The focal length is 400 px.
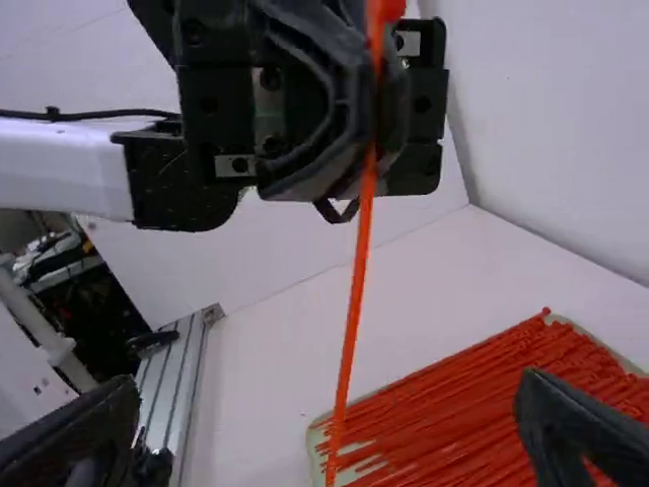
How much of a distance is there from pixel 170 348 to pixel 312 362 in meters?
0.31

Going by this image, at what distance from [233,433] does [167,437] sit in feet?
0.30

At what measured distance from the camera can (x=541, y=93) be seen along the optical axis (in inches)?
23.55

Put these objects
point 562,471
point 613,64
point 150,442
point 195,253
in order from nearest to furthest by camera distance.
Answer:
point 562,471
point 613,64
point 150,442
point 195,253

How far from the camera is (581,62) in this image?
0.51 metres

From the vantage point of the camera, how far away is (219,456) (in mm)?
537

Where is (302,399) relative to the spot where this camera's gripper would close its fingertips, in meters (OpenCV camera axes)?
(-0.034, 0.184, 0.480)

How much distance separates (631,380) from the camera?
1.338 feet

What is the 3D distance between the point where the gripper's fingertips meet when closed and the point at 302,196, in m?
0.06

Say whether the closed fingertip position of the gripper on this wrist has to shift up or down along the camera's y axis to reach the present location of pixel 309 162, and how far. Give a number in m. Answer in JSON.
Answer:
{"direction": "up", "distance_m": 0.058}

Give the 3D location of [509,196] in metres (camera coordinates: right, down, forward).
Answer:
(0.365, -0.103, 0.788)

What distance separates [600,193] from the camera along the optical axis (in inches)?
22.34

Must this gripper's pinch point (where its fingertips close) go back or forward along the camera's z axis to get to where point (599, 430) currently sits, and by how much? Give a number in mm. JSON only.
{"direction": "back", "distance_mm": 28}

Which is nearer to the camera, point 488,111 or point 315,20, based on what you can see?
point 315,20

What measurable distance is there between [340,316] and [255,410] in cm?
22.1

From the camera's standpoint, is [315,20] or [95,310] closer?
[315,20]

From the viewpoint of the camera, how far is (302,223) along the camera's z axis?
85.1cm

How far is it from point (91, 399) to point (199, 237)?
769 millimetres

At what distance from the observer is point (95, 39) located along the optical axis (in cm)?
65.8

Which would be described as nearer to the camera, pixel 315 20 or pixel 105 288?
pixel 315 20

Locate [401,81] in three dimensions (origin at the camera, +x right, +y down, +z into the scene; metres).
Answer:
(0.013, -0.029, 0.070)

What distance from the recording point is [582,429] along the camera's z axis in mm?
71

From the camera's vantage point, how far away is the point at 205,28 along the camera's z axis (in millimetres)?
127

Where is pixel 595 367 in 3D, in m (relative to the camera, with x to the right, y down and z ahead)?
(0.300, 0.133, 0.437)

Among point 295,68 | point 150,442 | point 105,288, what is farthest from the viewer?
point 105,288

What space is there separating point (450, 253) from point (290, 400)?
40.9cm

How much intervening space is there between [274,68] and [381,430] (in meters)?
0.45
